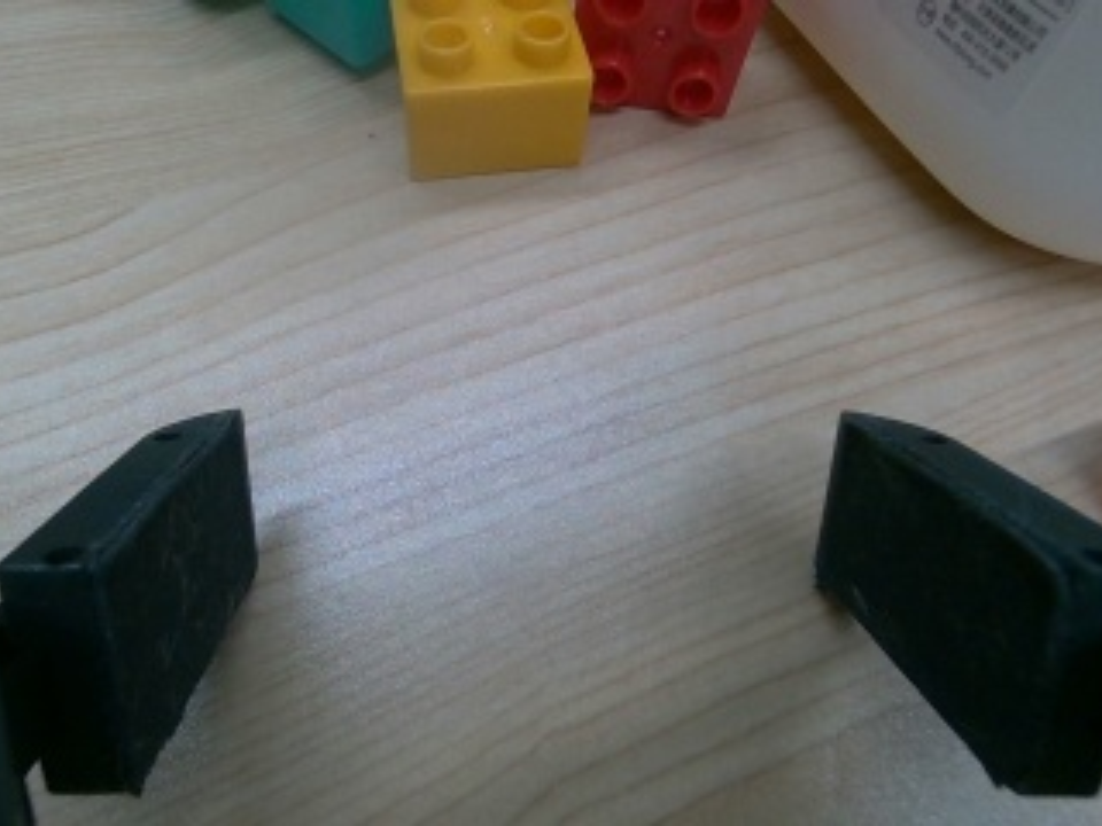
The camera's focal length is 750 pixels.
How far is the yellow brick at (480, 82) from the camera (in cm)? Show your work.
True size ~ 3.1 cm
Edge pixels: (402, 90), (591, 72)
Apparent size = sqrt((591 - 402)**2 + (90 - 72)**2) = 190 px
Depth = focal length * true size / apparent size = 750 * 3.1 / 190 = 12.2 cm
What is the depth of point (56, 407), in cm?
11.4
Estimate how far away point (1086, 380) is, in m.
0.117
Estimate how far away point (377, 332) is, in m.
0.121
